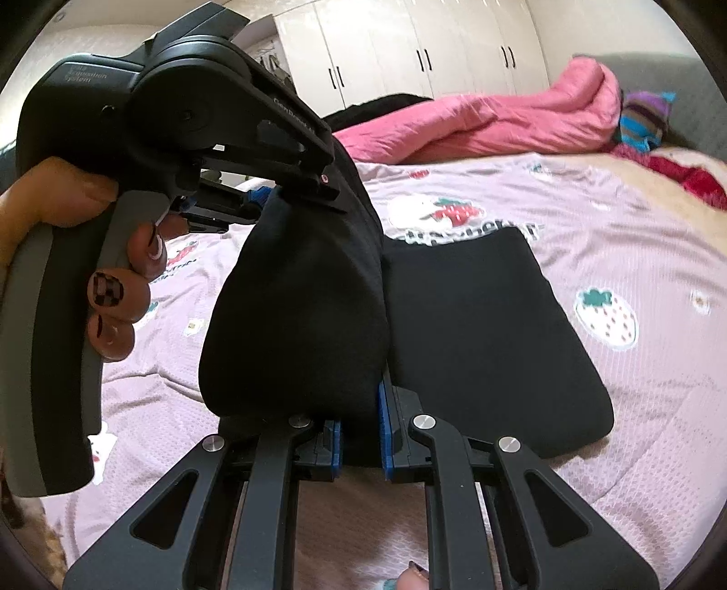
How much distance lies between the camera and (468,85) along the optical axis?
180.1 cm

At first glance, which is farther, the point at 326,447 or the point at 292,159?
the point at 292,159

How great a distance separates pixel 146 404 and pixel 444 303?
0.298 metres

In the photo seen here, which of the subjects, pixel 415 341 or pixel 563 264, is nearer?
pixel 415 341

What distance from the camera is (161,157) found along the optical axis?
61 millimetres

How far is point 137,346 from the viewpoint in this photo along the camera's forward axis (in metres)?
0.281

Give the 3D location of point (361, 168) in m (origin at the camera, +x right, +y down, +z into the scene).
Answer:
(0.000, -0.324, 0.647)

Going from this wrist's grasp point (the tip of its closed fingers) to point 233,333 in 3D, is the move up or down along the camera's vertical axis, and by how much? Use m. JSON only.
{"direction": "up", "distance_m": 0.024}

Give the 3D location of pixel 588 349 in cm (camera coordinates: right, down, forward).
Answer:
(16.0, 3.7, 14.6)

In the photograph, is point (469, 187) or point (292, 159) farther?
point (469, 187)

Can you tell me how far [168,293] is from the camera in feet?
1.263

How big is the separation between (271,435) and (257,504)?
0.027m

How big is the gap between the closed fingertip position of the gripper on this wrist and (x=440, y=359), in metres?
0.064

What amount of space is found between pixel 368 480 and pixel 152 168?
6.39 inches

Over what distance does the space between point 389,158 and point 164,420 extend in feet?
2.463

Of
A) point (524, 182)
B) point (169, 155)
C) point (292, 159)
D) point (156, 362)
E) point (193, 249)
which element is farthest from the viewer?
point (193, 249)

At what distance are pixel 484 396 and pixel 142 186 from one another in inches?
7.32

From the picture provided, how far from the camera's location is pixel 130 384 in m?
0.228

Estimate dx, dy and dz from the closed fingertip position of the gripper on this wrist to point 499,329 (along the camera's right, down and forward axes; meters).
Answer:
(0.093, -0.014, 0.045)

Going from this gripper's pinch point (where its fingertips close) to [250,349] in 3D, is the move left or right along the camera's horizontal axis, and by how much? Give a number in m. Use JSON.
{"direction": "left", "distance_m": 0.039}

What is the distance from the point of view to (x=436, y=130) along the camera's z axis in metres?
0.693

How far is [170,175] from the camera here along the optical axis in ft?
0.224

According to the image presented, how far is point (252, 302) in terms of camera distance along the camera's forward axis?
0.093m

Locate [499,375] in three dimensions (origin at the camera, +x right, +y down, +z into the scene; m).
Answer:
(0.082, 0.047, 0.148)

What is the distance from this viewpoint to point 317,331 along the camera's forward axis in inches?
3.83

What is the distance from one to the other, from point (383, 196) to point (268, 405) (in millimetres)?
483

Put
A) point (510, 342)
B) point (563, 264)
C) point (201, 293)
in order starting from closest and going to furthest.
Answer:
point (510, 342), point (563, 264), point (201, 293)
